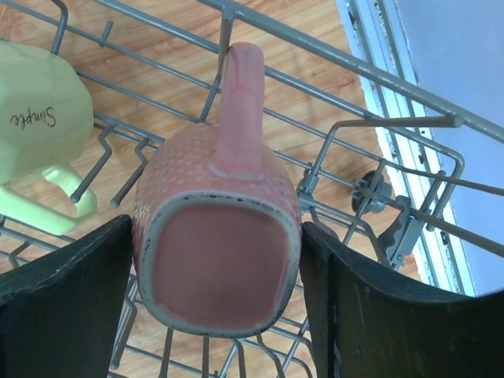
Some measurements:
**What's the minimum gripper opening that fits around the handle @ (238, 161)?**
0.6 in

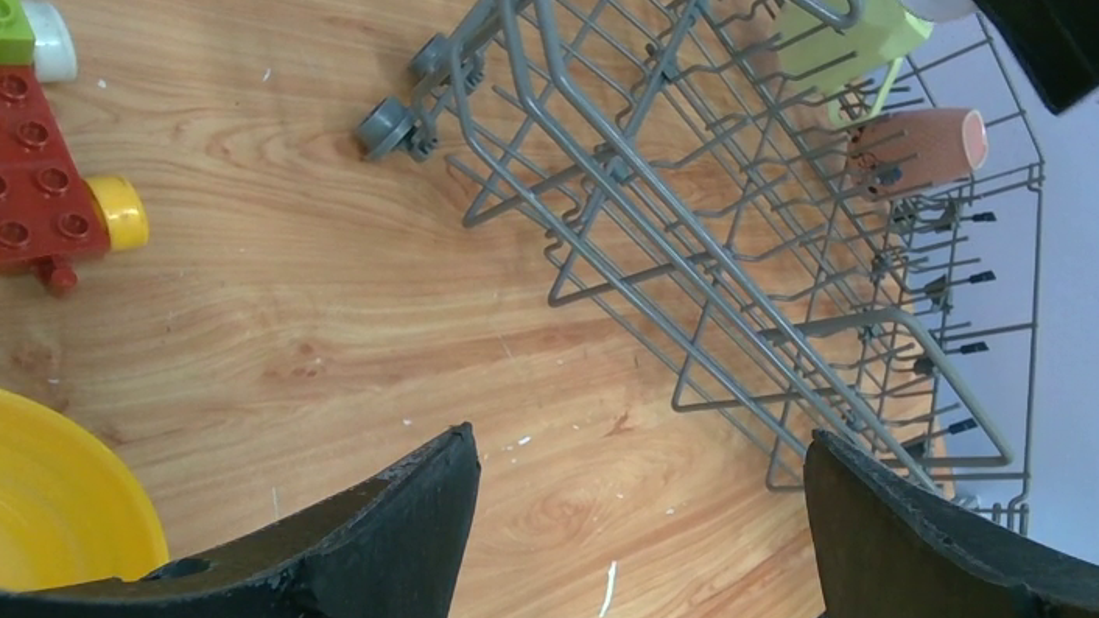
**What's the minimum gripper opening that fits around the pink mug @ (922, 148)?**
2.8 in

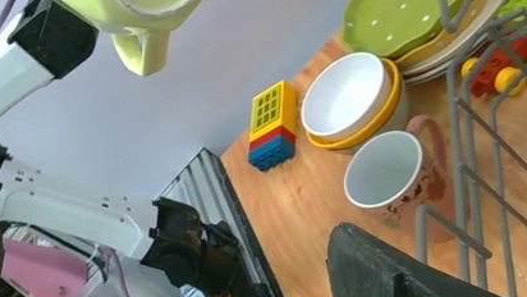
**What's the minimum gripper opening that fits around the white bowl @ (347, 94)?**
4.3 in

